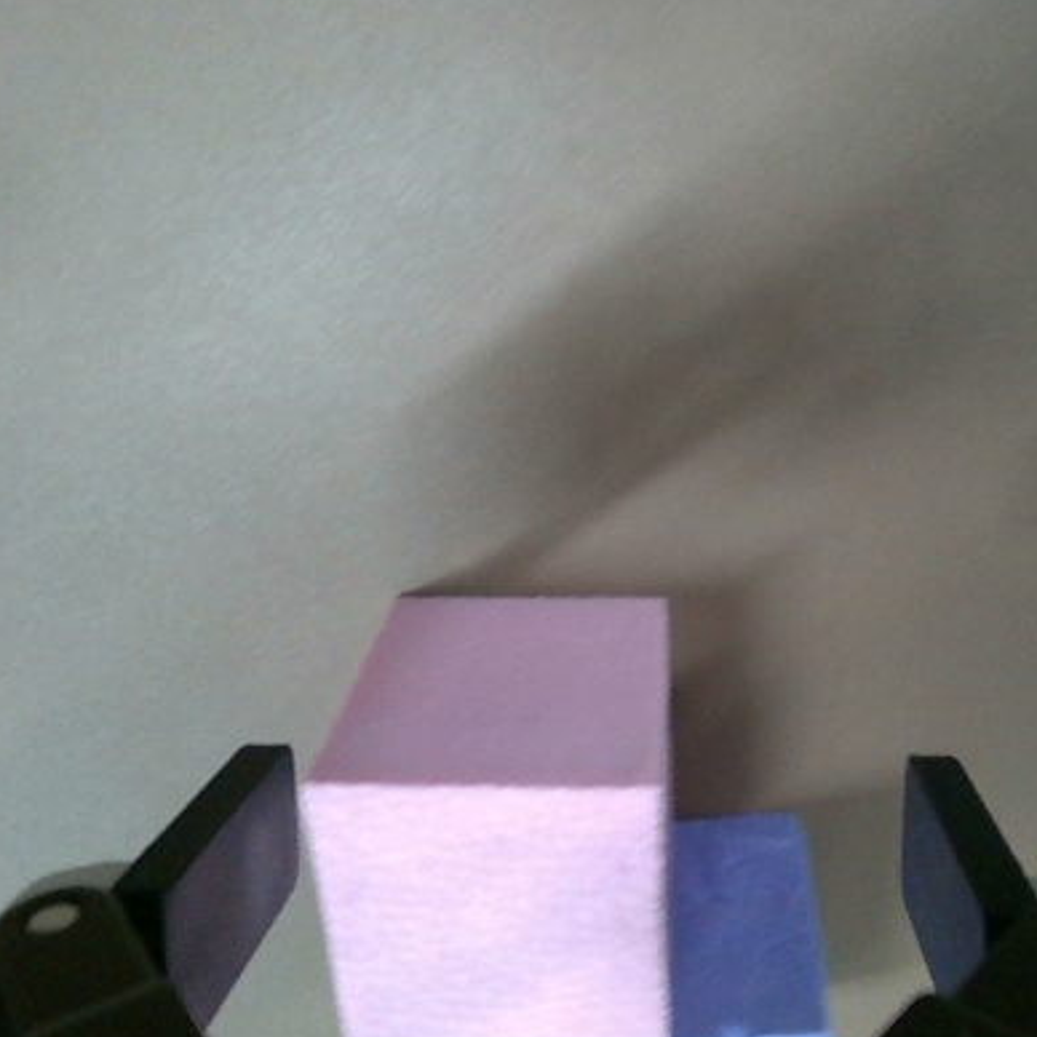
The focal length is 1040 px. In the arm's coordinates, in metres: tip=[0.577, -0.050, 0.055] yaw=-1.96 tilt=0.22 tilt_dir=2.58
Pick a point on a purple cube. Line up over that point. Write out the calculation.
Purple cube: at (503, 835)
Going straight down, the gripper lands at: (606, 771)
Error right in the image ≈ -0.017 m
Error up in the image ≈ -0.008 m
Image right, in the arm's axes = (cos(yaw), sin(yaw)) = (cos(-1.96), sin(-1.96)) = (-0.379, -0.925)
Image up, in the arm's axes = (-sin(yaw), cos(yaw)) = (0.925, -0.379)
Move = error right × image right + error up × image up = -0.017 × (-0.379, -0.925) + (-0.008) × (0.925, -0.379) = (-0.001, 0.019) m
New position = tip + move = (0.577, -0.050) + (-0.001, 0.019) = (0.576, -0.031) m
Distance to move = √((-0.001)² + 0.019²) = 0.019 m
Lined up already (within 0.02 m)? 0.019 < 0.02, so yes
